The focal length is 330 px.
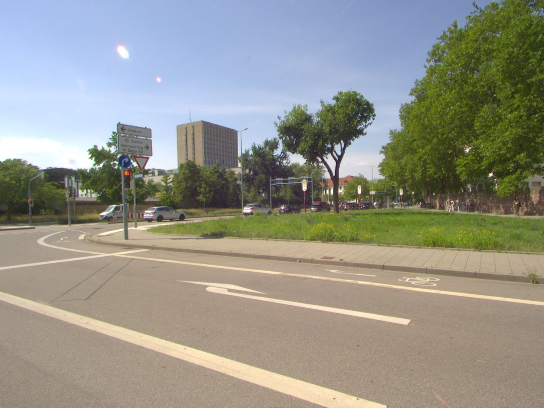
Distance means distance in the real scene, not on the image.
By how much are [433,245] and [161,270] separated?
8135mm

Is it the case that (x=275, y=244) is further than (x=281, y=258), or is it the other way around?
(x=275, y=244)

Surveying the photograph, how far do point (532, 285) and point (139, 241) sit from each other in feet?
44.6

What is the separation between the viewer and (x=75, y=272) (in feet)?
27.2

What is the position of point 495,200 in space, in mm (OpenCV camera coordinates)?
(22638, -363, 33394)

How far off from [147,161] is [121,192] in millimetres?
42605

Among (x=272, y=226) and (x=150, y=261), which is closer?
(x=150, y=261)

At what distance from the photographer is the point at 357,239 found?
12.1 meters

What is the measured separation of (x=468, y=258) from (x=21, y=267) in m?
12.0

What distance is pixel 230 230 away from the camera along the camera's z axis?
605 inches

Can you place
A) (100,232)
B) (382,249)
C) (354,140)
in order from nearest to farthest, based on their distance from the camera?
(382,249) → (100,232) → (354,140)

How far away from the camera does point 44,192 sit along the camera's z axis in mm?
45131

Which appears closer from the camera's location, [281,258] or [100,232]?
[281,258]

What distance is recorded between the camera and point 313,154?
93.6 ft

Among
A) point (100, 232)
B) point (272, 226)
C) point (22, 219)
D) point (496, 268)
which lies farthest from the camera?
point (22, 219)

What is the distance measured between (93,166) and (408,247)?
57038 mm

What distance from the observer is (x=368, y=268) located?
849 centimetres

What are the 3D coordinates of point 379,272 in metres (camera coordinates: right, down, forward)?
(2.60, 1.60, 8.02)

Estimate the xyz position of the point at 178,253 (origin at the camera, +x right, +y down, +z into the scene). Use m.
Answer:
(-3.30, 1.68, 11.84)

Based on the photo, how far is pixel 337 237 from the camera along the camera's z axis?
479 inches

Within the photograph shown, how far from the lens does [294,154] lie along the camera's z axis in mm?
29840

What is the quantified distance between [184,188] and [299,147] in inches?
1887

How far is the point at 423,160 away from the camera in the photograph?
1613 inches
